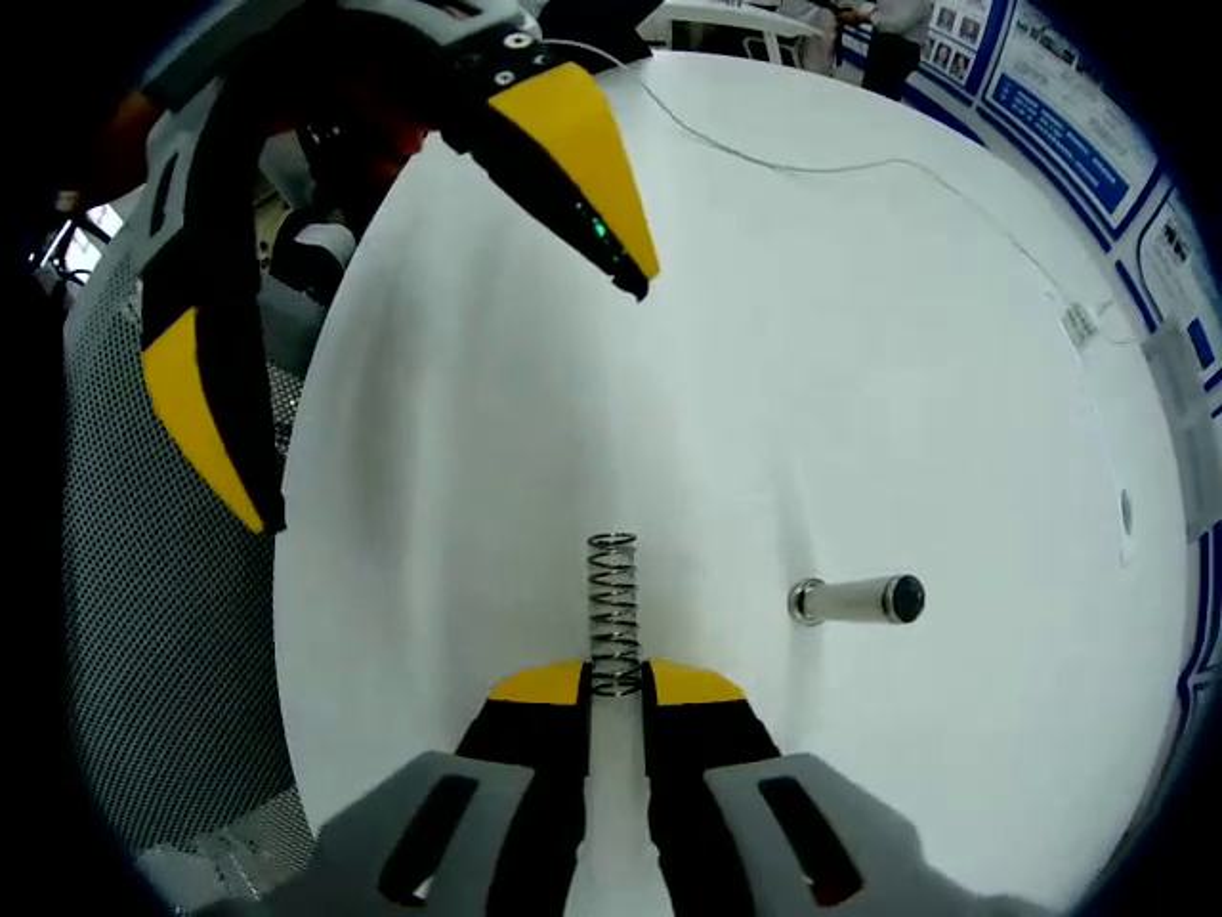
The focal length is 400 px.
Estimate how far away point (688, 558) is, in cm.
13.2
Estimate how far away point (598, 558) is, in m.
0.13
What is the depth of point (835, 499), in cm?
13.6
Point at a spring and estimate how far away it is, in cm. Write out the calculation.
Position in the image: (613, 553)
Edges: (591, 615), (637, 614)
Size in pixels = √((637 - 591)² + (615 - 614)²) = 46 px
True size ≈ 1.5 cm
Depth = focal length · true size / size in pixels = 400 · 1.5 / 46 = 13.0 cm
